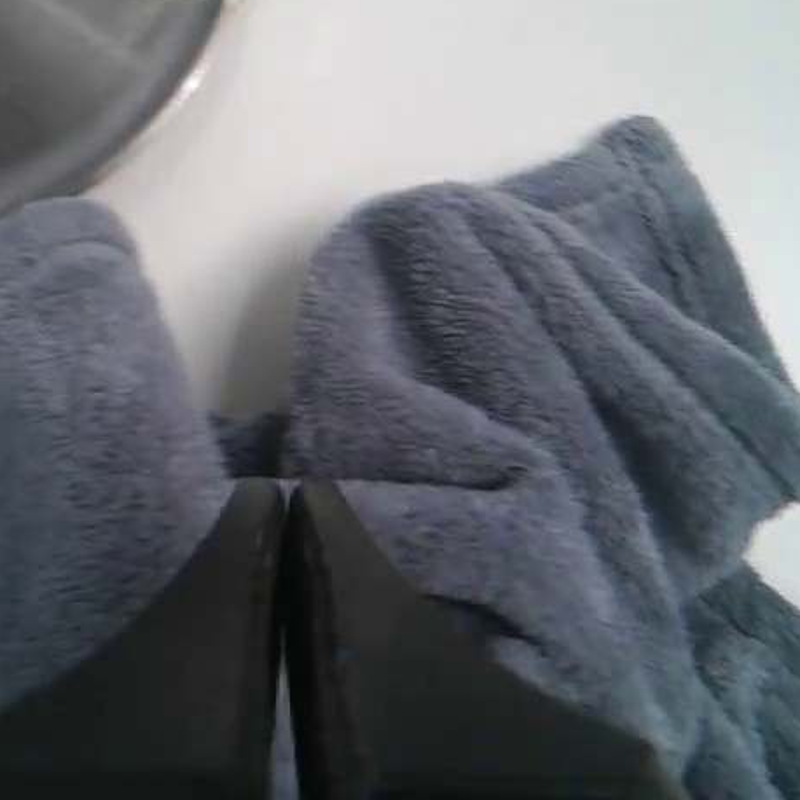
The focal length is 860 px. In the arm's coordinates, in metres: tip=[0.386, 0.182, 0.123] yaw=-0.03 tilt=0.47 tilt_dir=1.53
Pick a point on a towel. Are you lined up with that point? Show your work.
Towel: at (545, 397)
Where the gripper would land: (266, 513)
Offset right in the image ≈ 0.068 m
Offset up in the image ≈ 0.033 m
Image right, in the arm's axes = (cos(yaw), sin(yaw)) = (cos(-0.03), sin(-0.03)) = (1.000, -0.030)
Image up, in the arm's axes = (-sin(yaw), cos(yaw)) = (0.030, 1.000)
Move = offset right * image right + offset up * image up = 0.068 * (1.000, -0.030) + 0.033 * (0.030, 1.000) = (0.069, 0.031) m
New position = tip + move = (0.386, 0.182) + (0.069, 0.031) = (0.455, 0.213) m
Distance to move = sqrt(0.069^2 + 0.031^2) = 0.076 m
Lined up (within 0.02 m)? 0.076 >= 0.02, so no
